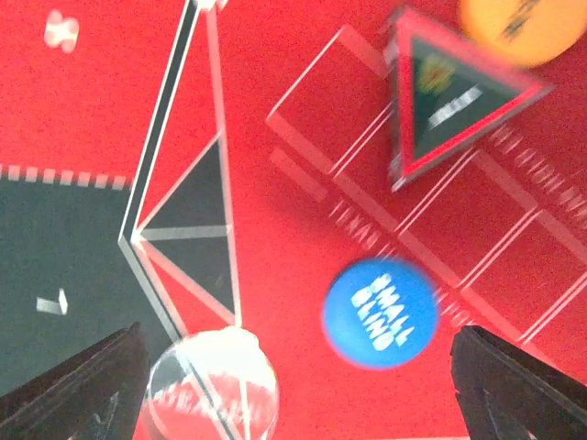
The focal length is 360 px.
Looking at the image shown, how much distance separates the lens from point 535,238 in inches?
5.95

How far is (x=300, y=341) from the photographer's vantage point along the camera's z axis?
15.8cm

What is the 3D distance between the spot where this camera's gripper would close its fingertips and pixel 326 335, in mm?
66

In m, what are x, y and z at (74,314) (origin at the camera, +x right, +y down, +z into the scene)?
(-0.096, 0.042, 0.159)

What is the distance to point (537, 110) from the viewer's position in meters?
0.145

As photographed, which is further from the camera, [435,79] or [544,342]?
[544,342]

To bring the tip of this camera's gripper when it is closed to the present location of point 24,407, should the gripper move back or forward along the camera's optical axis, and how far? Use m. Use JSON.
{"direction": "back", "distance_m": 0.039}

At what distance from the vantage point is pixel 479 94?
0.447 feet

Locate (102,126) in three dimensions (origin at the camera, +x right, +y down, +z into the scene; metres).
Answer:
(-0.079, -0.040, 0.149)

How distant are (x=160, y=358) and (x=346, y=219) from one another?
0.102 meters

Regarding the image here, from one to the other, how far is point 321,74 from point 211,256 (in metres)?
0.088

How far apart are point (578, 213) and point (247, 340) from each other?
0.497ft

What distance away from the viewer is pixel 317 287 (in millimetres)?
156

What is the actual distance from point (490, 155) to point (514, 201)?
0.072 feet

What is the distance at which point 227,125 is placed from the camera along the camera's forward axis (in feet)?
0.487

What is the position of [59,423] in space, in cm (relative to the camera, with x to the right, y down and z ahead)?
(-4.0, 3.5, 6.1)

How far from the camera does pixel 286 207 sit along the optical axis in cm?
15.2

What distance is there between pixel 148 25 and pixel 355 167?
0.102 m

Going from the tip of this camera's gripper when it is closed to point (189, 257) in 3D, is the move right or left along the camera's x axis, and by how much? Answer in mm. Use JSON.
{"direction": "left", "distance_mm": 46}

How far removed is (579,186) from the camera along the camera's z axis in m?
0.148

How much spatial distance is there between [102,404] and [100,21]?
144 mm

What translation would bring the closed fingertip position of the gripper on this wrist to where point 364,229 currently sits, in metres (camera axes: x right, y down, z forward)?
(0.029, -0.030, 0.057)

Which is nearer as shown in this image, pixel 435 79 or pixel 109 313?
pixel 435 79

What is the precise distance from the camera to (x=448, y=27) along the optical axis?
0.142m
